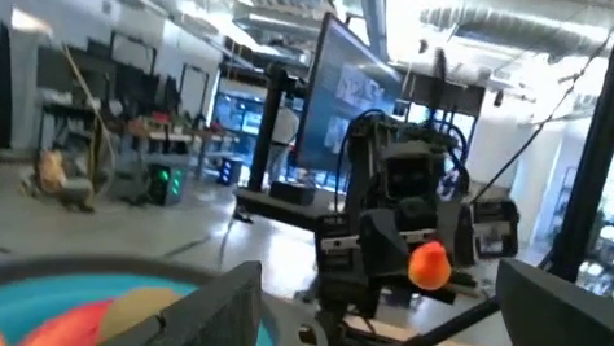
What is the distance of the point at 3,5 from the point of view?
552.4cm

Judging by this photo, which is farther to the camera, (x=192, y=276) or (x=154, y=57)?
(x=154, y=57)

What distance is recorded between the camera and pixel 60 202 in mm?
4500

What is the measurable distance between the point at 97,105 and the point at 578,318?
545.4 centimetres

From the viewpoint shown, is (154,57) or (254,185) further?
(154,57)

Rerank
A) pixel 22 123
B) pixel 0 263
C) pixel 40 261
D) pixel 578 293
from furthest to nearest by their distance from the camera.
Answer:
pixel 22 123
pixel 40 261
pixel 0 263
pixel 578 293

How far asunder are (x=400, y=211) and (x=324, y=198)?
3.510 ft

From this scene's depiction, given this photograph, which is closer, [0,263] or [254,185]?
[0,263]

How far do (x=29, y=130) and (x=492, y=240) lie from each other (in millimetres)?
6563

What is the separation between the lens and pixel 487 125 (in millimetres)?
5220

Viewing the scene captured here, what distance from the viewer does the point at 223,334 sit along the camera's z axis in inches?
3.14

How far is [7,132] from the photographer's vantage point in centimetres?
567.6

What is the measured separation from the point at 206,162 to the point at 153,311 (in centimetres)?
616.2

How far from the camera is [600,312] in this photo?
69 mm

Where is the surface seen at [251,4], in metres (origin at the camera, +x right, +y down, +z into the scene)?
(-0.709, -2.202, 5.712)

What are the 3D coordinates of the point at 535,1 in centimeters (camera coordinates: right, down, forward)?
(249.1, -186.4, 448.3)

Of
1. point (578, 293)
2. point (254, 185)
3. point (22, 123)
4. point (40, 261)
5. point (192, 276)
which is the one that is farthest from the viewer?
point (22, 123)

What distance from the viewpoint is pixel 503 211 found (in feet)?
1.24

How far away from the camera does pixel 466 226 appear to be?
14.13 inches

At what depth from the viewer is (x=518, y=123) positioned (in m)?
5.22

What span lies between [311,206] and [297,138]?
0.867 feet

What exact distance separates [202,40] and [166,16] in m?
0.54

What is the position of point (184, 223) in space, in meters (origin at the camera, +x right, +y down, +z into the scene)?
(-1.349, 0.566, 4.733)
